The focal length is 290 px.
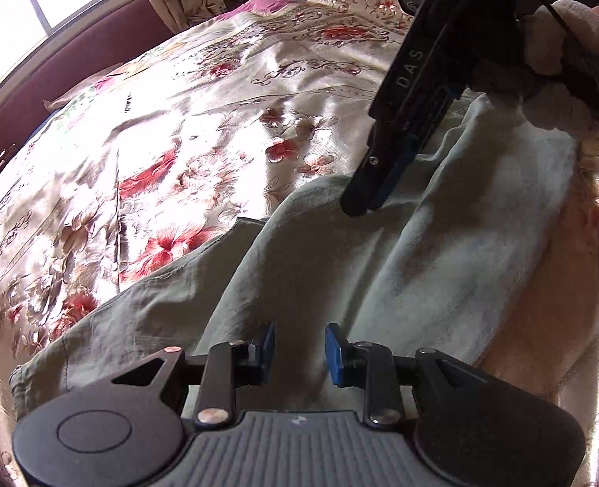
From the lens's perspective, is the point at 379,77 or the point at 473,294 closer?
the point at 473,294

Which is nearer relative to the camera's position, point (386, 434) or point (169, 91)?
point (386, 434)

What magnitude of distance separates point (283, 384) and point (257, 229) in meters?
0.107

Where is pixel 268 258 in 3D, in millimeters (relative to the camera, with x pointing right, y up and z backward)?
(-19, -9, -178)

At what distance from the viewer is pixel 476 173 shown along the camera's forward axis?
7.49 inches

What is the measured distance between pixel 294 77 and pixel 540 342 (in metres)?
0.459

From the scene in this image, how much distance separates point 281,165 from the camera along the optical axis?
28.1cm

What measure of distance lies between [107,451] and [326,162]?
270 millimetres

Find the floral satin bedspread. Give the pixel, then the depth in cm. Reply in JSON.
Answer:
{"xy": [186, 118], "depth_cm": 38.8}

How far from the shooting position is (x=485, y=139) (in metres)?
0.221

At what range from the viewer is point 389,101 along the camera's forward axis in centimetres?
13.1

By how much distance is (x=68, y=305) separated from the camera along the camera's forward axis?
0.774 ft

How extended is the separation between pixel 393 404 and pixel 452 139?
25.3cm

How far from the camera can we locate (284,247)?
18.3cm

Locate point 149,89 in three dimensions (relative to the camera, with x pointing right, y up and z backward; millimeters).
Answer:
(-323, 339, -513)

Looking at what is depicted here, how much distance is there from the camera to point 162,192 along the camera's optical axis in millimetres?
300

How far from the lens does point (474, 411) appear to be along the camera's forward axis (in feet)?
0.173

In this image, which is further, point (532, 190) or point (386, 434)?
point (532, 190)
